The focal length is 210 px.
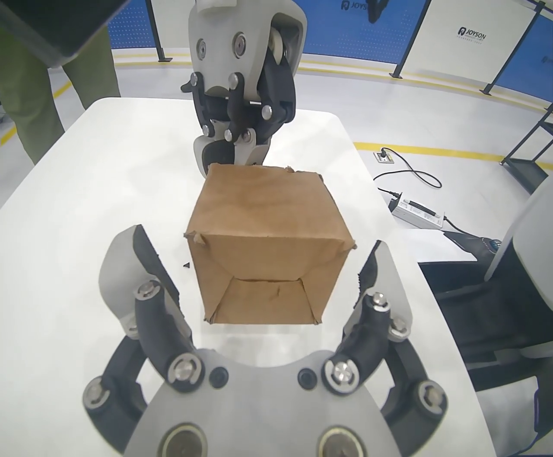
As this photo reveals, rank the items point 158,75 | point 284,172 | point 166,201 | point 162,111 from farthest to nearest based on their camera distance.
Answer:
point 158,75, point 162,111, point 166,201, point 284,172

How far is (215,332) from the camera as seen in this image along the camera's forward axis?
0.682 feet

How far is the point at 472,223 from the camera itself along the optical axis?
118.0 cm

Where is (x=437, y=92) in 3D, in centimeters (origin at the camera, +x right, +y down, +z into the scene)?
(217.2, -174.1, 240.2)

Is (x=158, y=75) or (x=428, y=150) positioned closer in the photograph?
(x=428, y=150)

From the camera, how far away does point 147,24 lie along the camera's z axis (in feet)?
6.715

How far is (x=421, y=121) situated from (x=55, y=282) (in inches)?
104.43

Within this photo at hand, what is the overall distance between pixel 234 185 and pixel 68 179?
13.78 inches

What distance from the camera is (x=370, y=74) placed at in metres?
2.567

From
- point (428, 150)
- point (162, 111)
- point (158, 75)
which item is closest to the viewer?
point (162, 111)

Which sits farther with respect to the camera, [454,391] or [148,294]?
[454,391]

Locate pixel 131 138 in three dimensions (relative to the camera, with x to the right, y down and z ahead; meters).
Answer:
(-0.255, -0.179, 0.385)

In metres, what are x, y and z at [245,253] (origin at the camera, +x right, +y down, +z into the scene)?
(-0.009, 0.011, 0.102)

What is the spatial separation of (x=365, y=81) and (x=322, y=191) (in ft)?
10.375

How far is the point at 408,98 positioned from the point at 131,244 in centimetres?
309.3

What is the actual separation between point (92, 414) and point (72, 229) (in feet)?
0.971

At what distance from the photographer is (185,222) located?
28.5 cm

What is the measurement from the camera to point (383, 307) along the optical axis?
0.078 metres

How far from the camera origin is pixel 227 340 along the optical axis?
0.205m

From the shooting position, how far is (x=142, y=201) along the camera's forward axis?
0.300 m

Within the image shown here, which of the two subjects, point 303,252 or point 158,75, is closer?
point 303,252

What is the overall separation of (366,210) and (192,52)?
1.004 ft

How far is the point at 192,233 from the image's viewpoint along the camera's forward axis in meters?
0.092
